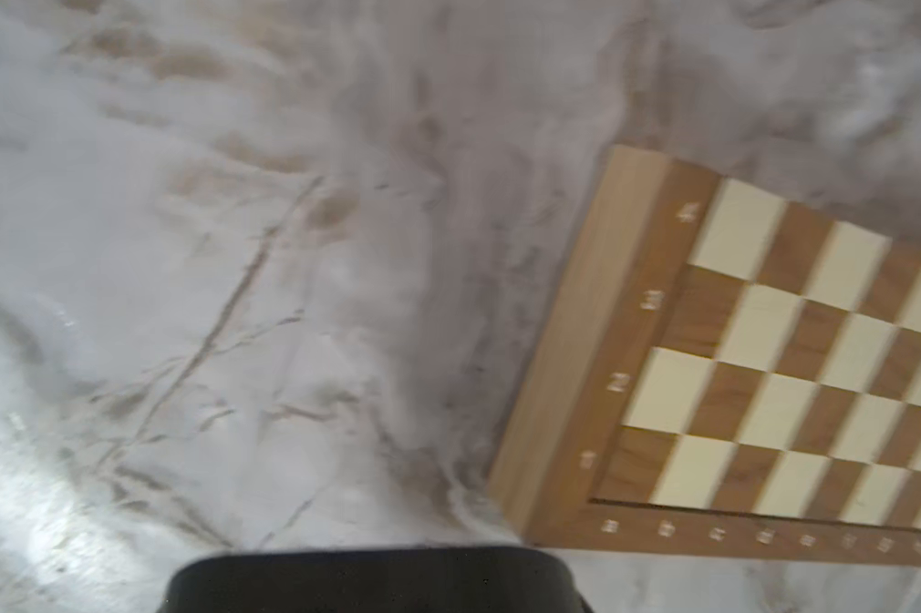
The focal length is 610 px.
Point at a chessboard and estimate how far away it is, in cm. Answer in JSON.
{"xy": [786, 384], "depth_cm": 21.7}
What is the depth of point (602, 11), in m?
0.18
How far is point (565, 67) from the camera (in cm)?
18.7
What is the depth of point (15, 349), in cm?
16.5
